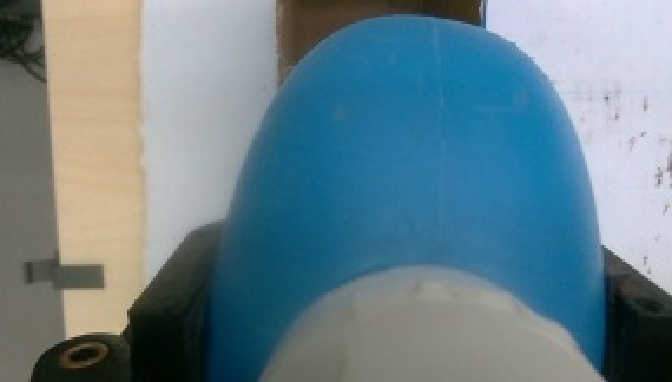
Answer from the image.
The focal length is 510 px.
Need depth of the spot at [402, 168] from the camera.
a: 7.3 cm b: 34.3 cm c: 15.9 cm d: 74.1 cm
a
Let me know the depth of the spot at [5, 211].
a: 70.7 cm b: 109.4 cm c: 169.5 cm
b
Which is closer to the camera if you compare the spot at [5, 331] and the spot at [196, 206]?
a: the spot at [196, 206] b: the spot at [5, 331]
a
Let me check the distance from the spot at [402, 168] to the spot at [196, 206].
a: 8.2 cm b: 13.6 cm c: 22.5 cm d: 37.2 cm
d
Give the depth of the spot at [555, 81] relative to the camera.
a: 22.3 cm b: 41.5 cm
b
From the camera, how far is the spot at [10, 149]?
a: 172.5 cm b: 108.7 cm
b
the camera and the spot at [178, 236] more than 20 cm apart?
a: No b: Yes
b
